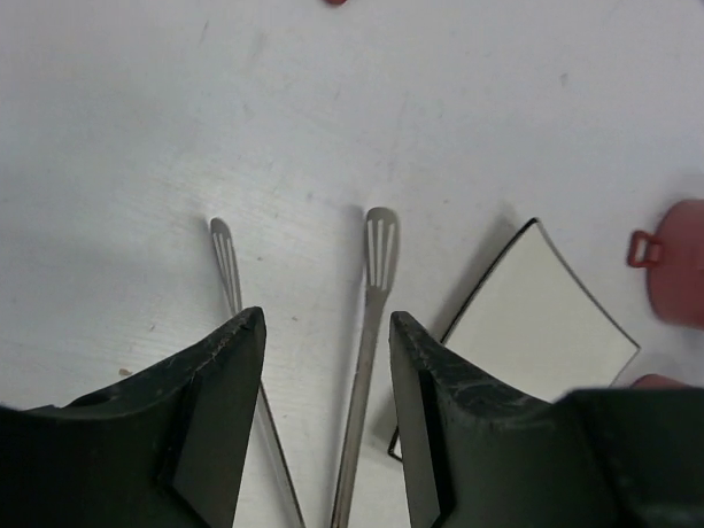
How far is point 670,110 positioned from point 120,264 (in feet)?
1.76

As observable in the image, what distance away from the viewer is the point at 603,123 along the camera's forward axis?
16.74 inches

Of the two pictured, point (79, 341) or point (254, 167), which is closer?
point (79, 341)

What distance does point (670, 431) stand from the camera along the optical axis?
0.03m

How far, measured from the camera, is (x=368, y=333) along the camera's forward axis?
0.33 metres

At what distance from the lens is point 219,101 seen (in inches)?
10.25

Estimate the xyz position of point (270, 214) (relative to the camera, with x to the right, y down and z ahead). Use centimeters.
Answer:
(-5.1, -3.1, 28.3)

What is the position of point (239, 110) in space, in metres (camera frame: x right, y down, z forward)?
(-0.067, -0.091, 0.266)

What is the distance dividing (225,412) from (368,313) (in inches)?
9.08

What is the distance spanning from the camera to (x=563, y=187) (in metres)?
0.41

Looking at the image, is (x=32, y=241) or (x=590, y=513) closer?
(x=590, y=513)

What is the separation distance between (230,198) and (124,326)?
3.75 inches

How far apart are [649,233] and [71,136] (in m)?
0.53

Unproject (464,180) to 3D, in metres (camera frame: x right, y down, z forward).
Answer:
(0.088, -0.065, 0.354)

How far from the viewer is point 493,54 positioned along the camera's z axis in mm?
352

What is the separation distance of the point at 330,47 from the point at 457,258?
18.1 cm

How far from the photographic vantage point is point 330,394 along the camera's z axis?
319mm

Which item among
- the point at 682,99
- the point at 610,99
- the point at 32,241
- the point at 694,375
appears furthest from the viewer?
the point at 694,375

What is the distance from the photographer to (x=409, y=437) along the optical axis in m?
0.10

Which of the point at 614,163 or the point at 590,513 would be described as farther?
the point at 614,163

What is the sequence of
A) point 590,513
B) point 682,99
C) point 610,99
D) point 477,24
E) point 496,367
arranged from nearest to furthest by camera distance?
point 590,513 < point 477,24 < point 496,367 < point 610,99 < point 682,99

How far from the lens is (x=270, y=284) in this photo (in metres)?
0.29

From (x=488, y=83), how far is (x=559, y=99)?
8.4 centimetres
